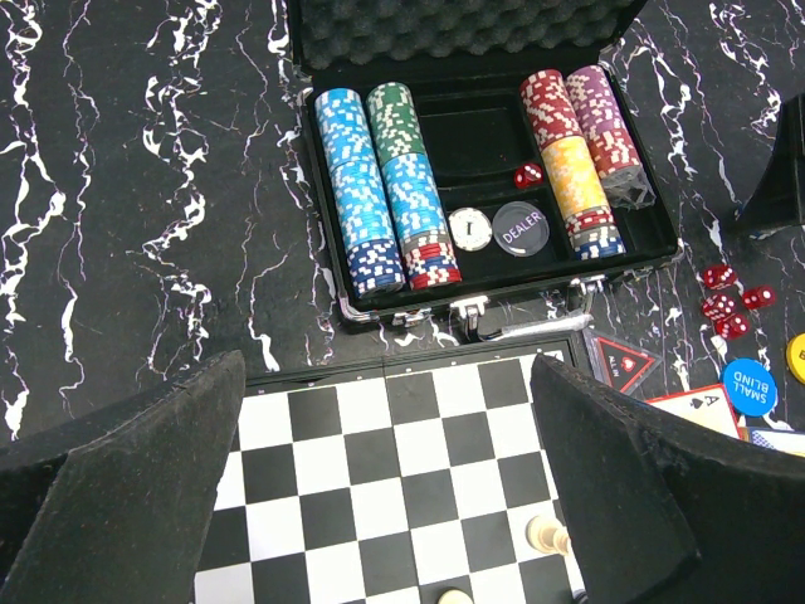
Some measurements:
What's nearer the fingertips, the die at (717, 277) or the round button at (521, 229)? Answer in JSON. -> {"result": "round button"}
